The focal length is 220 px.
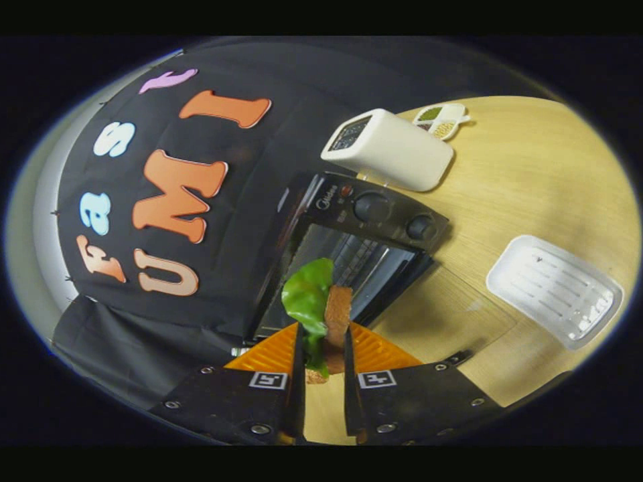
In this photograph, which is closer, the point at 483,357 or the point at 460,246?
the point at 483,357

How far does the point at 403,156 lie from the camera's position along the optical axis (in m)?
0.275

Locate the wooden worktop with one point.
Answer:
[532,175]

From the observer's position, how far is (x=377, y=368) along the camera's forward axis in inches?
3.20

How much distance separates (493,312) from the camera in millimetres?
164

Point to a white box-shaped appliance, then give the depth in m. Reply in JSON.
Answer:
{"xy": [391, 150], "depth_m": 0.269}

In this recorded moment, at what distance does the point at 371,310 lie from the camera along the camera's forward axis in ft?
1.020

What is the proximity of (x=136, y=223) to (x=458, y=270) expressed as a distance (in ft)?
3.230

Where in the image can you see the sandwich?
[335, 315]

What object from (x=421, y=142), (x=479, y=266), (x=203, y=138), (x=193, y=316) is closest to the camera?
(x=479, y=266)

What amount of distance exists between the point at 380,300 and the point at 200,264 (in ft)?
2.461

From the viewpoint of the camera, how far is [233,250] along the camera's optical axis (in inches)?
31.00

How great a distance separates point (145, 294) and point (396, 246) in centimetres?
110.8

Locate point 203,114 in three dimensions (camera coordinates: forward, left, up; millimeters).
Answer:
(511, 378, 471)

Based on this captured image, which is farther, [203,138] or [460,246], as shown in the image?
[203,138]

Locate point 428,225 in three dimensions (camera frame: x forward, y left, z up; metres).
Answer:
(0.242, -0.128, 0.023)

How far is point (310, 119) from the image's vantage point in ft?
1.970

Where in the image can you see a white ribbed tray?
[555, 291]

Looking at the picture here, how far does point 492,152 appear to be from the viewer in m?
0.207

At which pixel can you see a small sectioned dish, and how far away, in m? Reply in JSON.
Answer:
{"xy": [442, 120], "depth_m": 0.302}

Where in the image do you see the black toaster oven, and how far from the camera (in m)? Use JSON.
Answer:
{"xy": [377, 215], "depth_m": 0.225}

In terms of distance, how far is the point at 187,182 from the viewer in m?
0.617

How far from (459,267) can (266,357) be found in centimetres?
23.8
